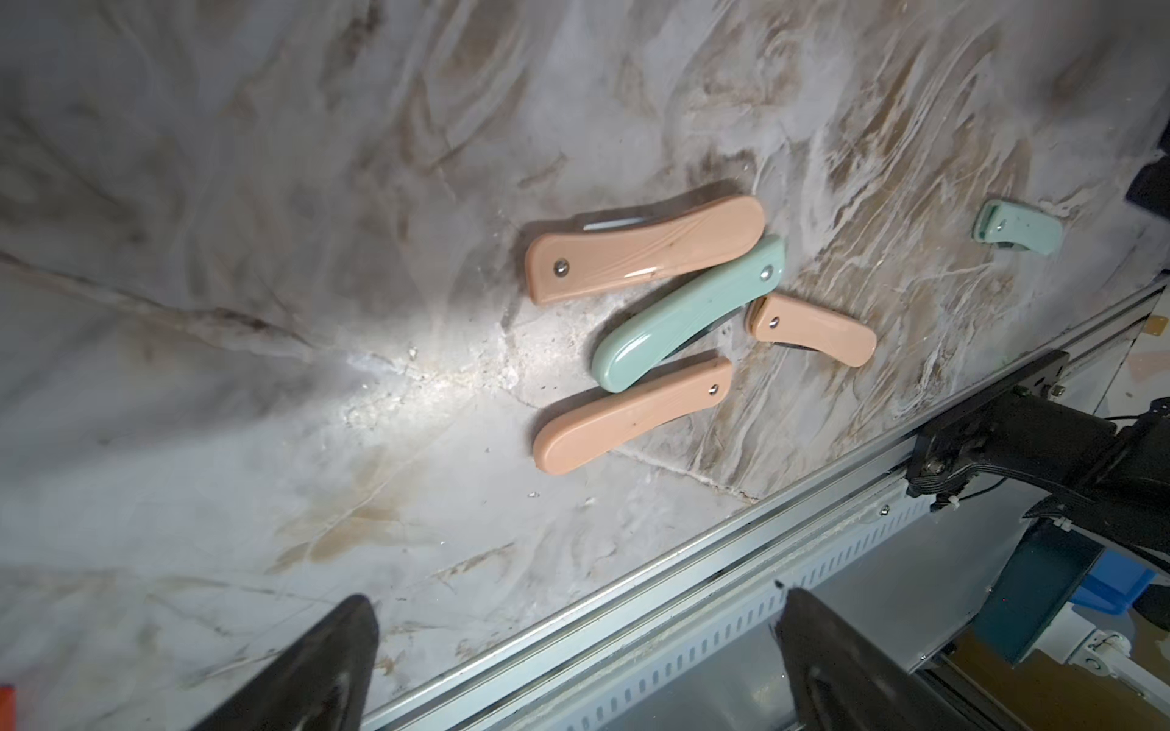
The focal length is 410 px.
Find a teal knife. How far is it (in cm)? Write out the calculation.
Location: (741, 280)
Edge pixels: (594, 376), (785, 247)
Span in the image = √((785 − 594)² + (376 − 247)²) = 230 px
Real span ≈ 9.8 cm
Distance from the camera = focal length × real span ÷ span in the image = 410 × 9.8 ÷ 230 = 17.5 cm
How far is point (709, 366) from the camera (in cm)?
18.7
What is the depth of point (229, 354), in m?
0.115
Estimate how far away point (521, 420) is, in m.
0.164
